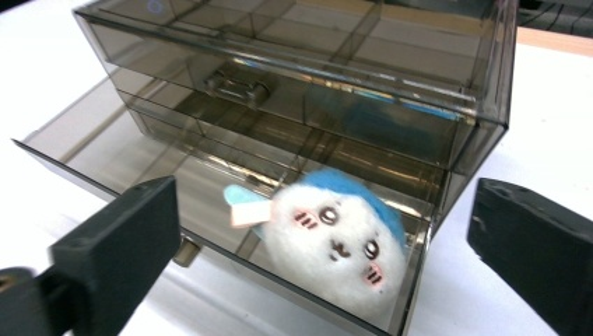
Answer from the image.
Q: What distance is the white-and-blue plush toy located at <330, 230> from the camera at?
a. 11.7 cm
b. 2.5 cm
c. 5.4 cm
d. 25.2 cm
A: a
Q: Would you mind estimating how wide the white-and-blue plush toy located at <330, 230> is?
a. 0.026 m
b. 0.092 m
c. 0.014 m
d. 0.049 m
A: d
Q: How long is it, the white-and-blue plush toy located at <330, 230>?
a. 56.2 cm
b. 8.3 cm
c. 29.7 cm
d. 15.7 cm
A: b
